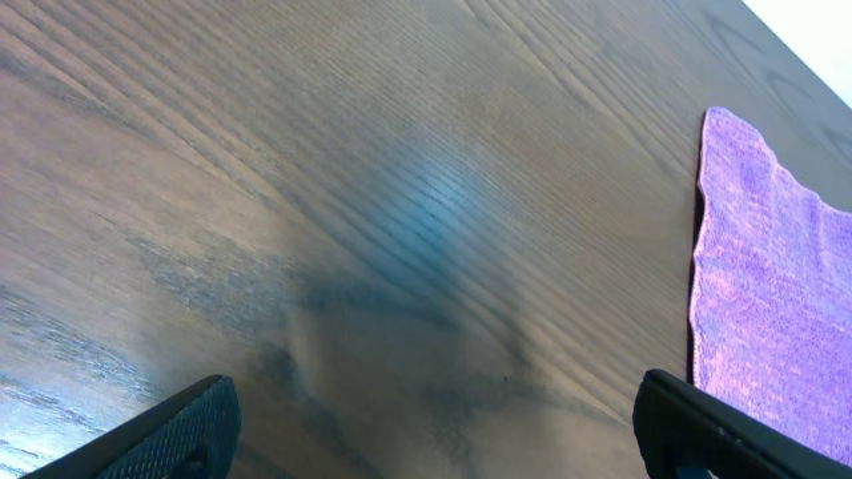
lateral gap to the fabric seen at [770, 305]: right: 24.8 centimetres
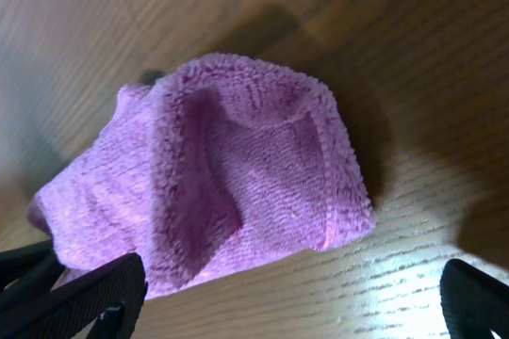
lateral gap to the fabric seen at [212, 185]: left: 3.3 centimetres
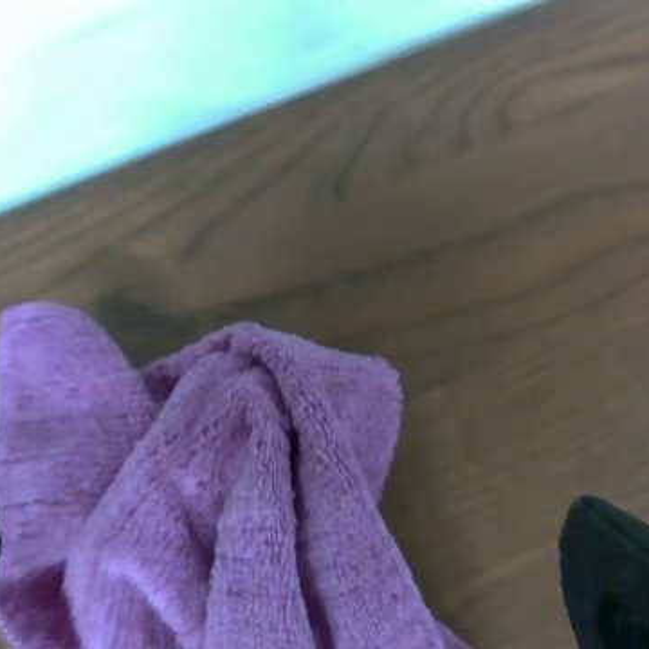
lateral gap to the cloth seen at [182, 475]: left: 2.8 centimetres
